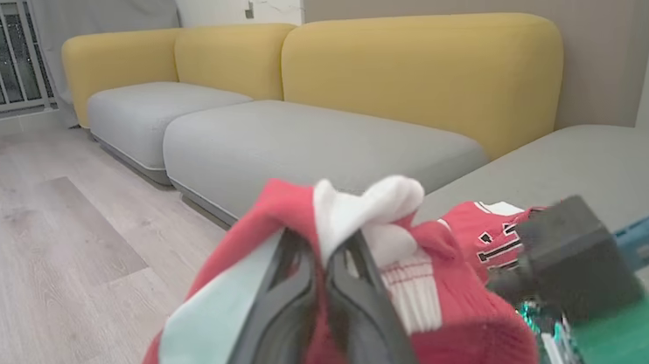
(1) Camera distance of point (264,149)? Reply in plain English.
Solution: It's about 1.22 m away.
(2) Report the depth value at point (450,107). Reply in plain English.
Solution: About 1.33 m.
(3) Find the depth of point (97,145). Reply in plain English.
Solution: It's about 2.66 m away.
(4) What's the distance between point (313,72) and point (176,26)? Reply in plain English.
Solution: Straight line: 1.98 m.
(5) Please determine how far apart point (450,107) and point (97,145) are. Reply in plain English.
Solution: Best guess: 2.24 m.
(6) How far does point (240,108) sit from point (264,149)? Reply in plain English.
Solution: Roughly 0.53 m.
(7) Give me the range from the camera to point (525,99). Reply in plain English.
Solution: Point (525,99) sits about 1.21 m away.
